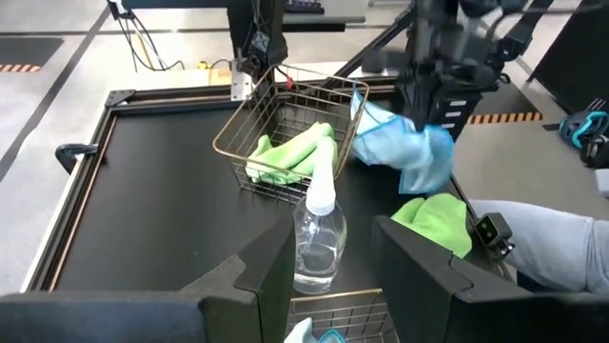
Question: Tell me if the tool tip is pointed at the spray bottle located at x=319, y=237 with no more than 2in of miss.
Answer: Nope.

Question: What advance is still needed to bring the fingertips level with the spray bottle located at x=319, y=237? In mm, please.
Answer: 230mm.

